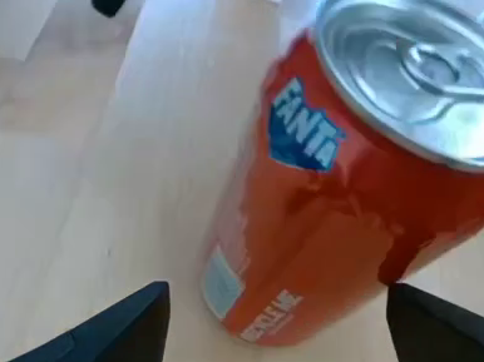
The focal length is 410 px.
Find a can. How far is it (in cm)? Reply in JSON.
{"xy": [399, 129], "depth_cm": 7.5}
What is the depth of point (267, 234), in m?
0.11
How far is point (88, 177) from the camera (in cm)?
19.0
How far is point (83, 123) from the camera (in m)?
0.20
